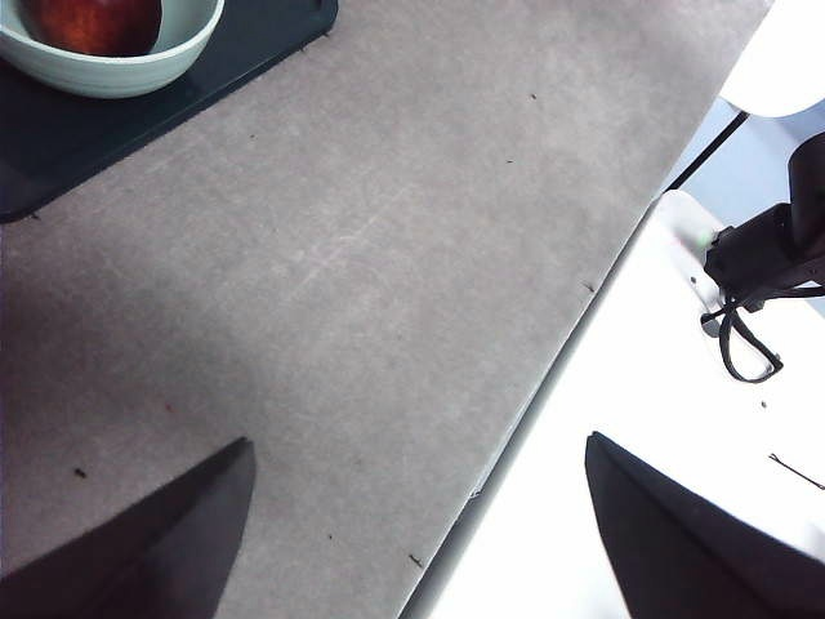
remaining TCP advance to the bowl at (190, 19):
241 mm
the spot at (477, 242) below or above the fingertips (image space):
above
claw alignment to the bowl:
left by 124 mm, then up by 106 mm
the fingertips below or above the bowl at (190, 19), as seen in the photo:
below
